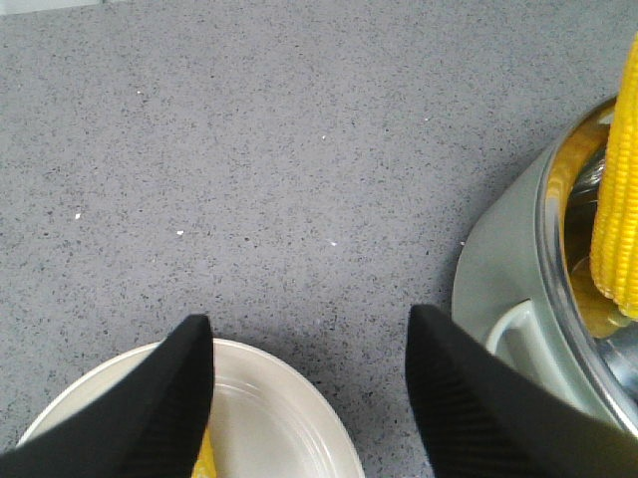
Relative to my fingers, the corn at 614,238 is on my right.
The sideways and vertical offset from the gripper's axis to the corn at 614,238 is 5.8 in right and 1.0 in down.
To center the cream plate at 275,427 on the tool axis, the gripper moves 0.7 in left and 5.9 in down.
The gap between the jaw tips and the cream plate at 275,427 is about 7.8 in.
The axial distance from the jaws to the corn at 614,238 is 4.5 in.
